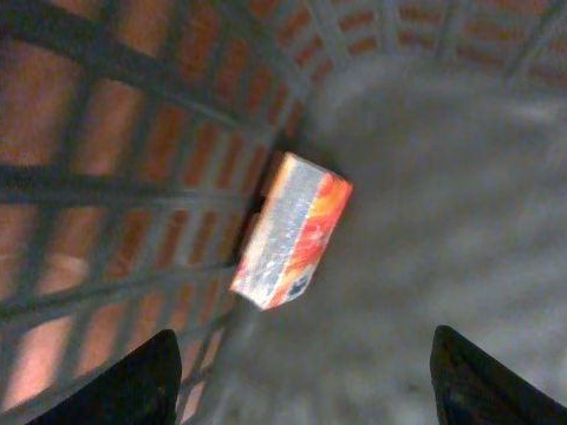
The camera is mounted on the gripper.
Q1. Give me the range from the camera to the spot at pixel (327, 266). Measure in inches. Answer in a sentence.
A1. The spot at pixel (327, 266) appears at a camera distance of 9 in.

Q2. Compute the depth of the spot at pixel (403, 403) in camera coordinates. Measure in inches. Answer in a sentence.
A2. From where the picture was taken, the spot at pixel (403, 403) is about 9 in away.

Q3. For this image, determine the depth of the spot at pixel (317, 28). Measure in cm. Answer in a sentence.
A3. From the viewpoint of this photo, the spot at pixel (317, 28) is 18 cm away.

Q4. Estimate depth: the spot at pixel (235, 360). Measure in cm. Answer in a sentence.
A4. Relative to the camera, the spot at pixel (235, 360) sits at a depth of 25 cm.

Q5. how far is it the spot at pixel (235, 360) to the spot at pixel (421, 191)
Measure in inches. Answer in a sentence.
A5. The estimated distance from the spot at pixel (421, 191) to the spot at pixel (235, 360) is 6 in.

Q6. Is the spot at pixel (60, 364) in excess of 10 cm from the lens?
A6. Yes

